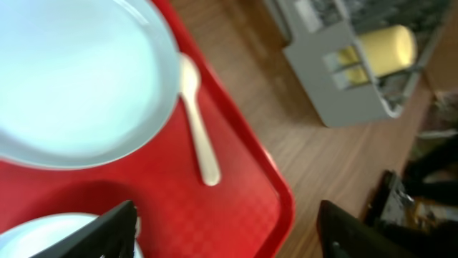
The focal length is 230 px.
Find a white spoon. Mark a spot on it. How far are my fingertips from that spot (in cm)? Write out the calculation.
Where the fingertips would meet: at (227, 212), depth ≈ 9.5 cm
White spoon: at (189, 82), depth ≈ 26.1 cm
Ahead = object depth − fingertip depth = 26.1 − 9.5 = 16.6 cm
Right of the fingertips ≈ -4.3 cm
Down from the fingertips ≈ -8.7 cm
Straight-line distance = √(ahead² + right² + down²) = √(16.6² + (-4.3)² + (-8.7)²) = 19.2 cm
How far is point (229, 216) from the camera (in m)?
0.286
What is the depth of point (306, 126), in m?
0.378
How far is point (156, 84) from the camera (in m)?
0.244
